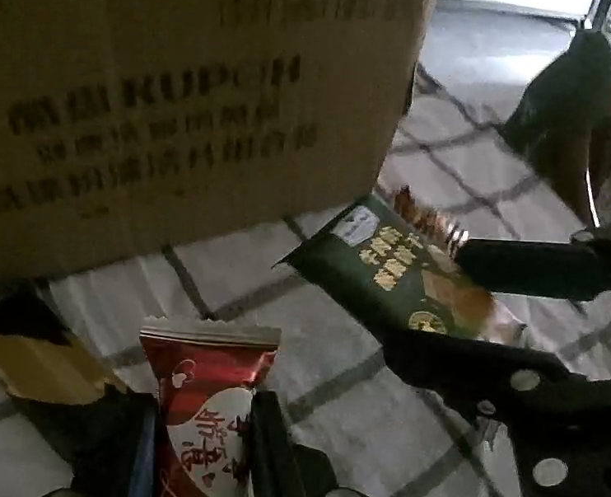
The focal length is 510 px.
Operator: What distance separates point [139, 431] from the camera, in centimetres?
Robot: 9.5 cm.
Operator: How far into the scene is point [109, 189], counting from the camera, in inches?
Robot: I'd say 7.0 in.
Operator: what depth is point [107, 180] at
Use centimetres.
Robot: Roughly 17.4 cm.
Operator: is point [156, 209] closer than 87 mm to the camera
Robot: nope
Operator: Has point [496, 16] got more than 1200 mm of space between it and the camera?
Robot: yep
